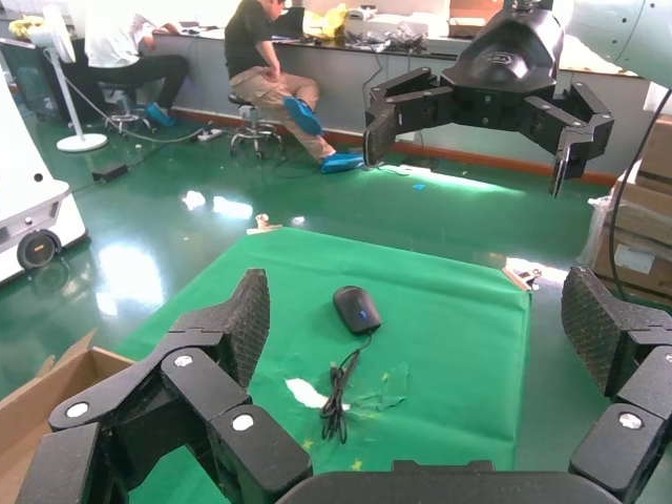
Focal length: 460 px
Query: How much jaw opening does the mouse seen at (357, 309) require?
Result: Roughly 59 millimetres.
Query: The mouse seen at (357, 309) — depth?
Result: Roughly 732 millimetres.
